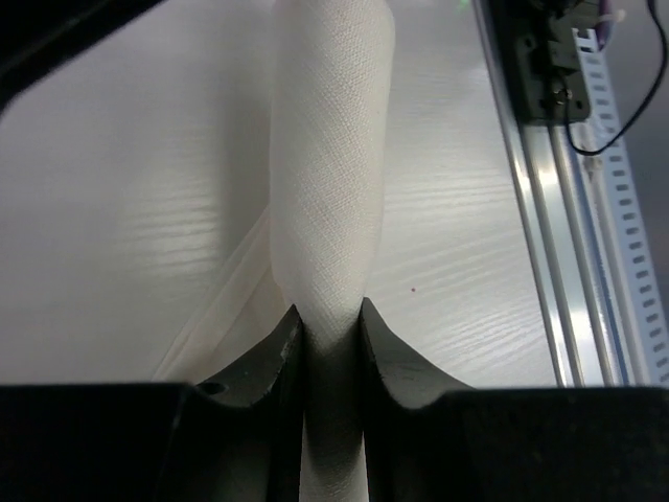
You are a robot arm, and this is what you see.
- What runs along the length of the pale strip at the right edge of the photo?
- A row of dark slots or holes runs along it.
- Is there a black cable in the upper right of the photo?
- Yes, a black cable curves through the upper right.
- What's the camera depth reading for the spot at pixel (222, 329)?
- About 157 mm.
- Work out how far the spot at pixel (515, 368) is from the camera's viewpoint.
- I'd say 227 mm.
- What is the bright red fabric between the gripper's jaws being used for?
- The fabric between the jaws is white or cream rather than red, and the photo doesn't show what it's being used for.
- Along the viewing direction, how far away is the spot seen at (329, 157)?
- Looks like 122 mm.
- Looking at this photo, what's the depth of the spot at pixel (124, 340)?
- The camera is 141 mm from the spot at pixel (124, 340).
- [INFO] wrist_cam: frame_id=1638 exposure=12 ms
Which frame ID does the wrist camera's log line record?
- The log line records frame ID 1638.
